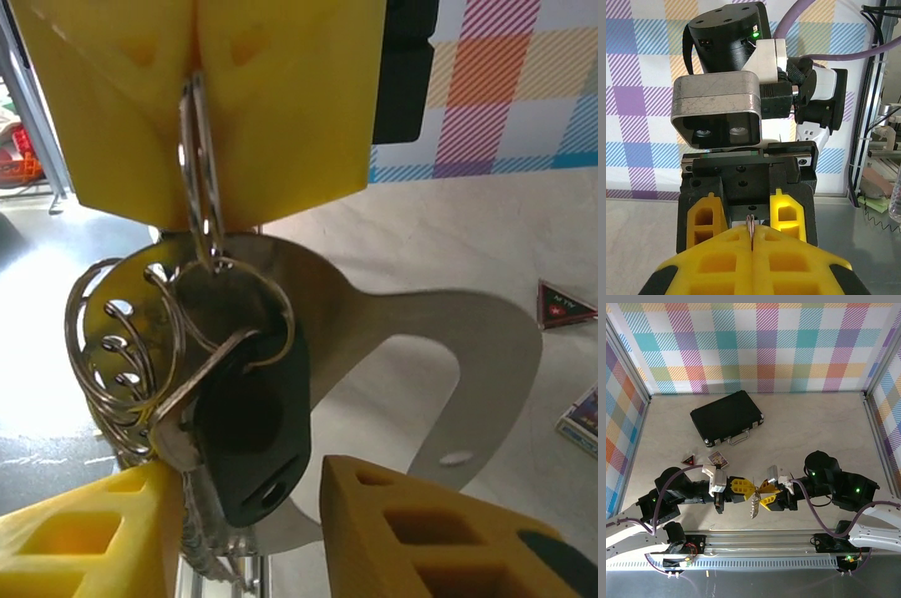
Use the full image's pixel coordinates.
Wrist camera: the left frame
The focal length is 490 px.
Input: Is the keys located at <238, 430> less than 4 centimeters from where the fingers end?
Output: yep
